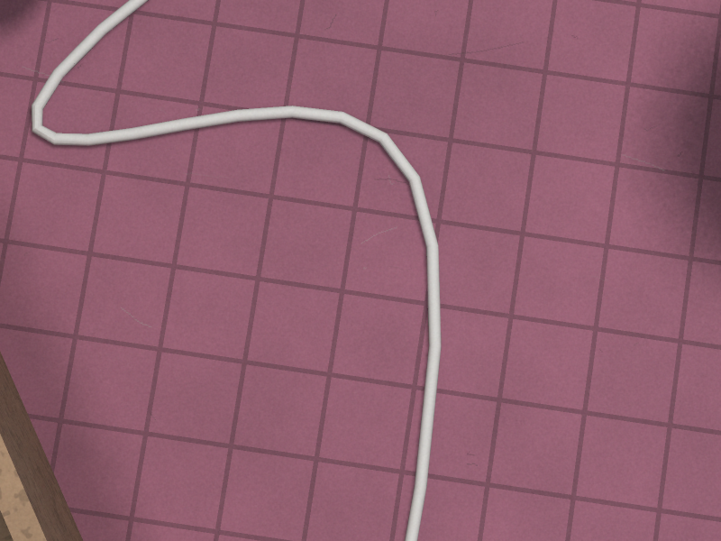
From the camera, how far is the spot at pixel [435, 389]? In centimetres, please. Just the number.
62.0

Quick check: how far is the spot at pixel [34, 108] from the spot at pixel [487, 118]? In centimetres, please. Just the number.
11.5

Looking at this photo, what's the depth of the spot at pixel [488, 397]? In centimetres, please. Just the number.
62.2

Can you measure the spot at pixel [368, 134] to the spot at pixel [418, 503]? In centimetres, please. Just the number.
9.5

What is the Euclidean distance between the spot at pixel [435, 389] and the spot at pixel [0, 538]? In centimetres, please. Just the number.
11.4

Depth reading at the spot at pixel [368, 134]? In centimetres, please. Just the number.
63.3

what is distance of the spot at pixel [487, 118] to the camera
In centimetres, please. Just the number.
63.7

